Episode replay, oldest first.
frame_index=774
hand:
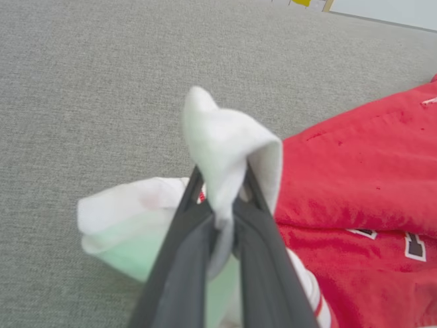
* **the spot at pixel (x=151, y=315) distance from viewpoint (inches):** 2
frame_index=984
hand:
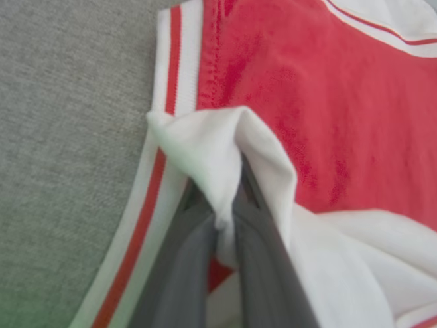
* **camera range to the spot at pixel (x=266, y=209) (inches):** 3
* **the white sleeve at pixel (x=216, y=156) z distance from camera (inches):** 3
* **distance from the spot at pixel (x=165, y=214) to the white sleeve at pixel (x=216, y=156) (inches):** 1
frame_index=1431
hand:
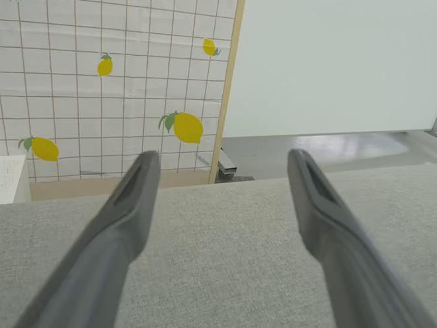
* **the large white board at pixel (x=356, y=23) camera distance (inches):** 43
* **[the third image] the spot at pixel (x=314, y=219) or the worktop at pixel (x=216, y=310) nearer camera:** spot at pixel (x=314, y=219)
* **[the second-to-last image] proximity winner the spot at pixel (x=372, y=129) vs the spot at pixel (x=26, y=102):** spot at pixel (x=26, y=102)
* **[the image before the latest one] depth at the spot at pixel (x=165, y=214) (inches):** 4
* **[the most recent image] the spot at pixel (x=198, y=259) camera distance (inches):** 9
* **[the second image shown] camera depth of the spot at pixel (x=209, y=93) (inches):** 4
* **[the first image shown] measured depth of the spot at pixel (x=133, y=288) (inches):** 6
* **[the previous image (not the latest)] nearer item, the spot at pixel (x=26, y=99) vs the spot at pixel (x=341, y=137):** spot at pixel (x=26, y=99)
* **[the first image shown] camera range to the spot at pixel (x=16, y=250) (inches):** 6
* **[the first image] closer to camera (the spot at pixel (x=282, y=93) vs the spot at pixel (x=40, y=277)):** spot at pixel (x=40, y=277)
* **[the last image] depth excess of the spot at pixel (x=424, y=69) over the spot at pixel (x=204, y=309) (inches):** 44
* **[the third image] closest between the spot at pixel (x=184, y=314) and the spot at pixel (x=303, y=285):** spot at pixel (x=184, y=314)
